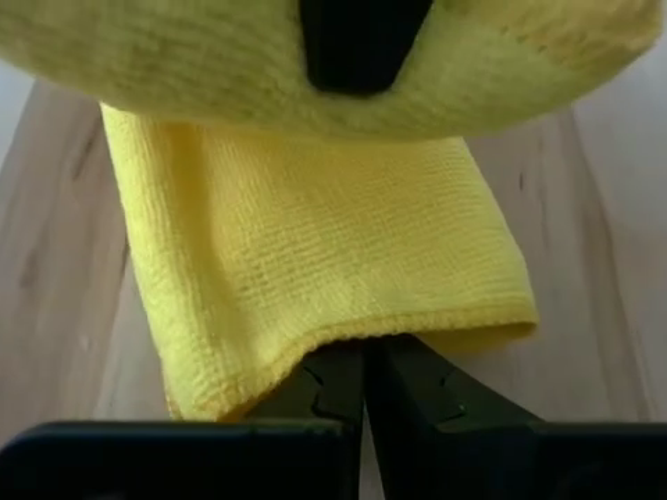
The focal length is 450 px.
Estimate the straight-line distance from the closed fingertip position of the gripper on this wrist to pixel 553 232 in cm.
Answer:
7.2

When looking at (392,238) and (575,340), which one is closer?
(392,238)

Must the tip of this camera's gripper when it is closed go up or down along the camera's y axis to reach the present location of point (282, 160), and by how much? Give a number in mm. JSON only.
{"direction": "up", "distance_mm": 41}

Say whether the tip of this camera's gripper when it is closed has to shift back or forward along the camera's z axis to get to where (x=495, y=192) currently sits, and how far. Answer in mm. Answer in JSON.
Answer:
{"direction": "forward", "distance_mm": 36}

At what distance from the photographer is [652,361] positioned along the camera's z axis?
126 millimetres

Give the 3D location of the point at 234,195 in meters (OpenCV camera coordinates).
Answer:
(-0.023, -0.012, 0.102)

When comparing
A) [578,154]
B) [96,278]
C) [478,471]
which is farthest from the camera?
[578,154]

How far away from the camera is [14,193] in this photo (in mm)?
136

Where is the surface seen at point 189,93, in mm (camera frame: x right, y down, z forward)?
(-22, -23, 67)

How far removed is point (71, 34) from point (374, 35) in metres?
0.041

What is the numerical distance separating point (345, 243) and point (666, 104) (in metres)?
0.145

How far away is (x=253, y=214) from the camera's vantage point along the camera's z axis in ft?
0.327

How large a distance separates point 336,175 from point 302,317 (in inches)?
1.40

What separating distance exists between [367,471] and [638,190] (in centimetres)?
12.4

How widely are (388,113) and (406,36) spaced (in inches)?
0.50

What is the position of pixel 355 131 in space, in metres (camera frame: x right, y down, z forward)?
(0.004, -0.020, 0.076)

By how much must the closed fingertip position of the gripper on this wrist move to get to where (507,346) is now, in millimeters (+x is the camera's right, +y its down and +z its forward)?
(40, 7, 16)

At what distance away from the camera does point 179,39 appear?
0.062 meters

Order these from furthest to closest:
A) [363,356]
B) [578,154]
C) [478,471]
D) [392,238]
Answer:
[578,154], [392,238], [363,356], [478,471]

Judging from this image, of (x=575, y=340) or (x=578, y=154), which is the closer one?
(x=575, y=340)

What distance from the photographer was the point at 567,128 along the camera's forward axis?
0.515ft

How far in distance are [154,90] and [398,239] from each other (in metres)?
0.057

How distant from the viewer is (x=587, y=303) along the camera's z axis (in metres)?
0.132

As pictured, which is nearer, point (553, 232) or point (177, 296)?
point (177, 296)

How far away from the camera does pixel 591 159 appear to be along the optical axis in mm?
152

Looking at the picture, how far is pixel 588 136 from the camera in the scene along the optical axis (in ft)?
0.512

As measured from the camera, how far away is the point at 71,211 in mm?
135
